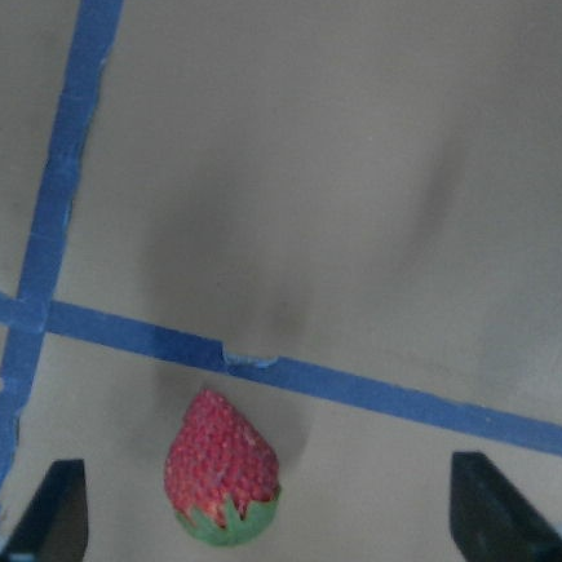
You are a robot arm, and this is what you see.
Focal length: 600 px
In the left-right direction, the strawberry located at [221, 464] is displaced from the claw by 1 cm to the left.
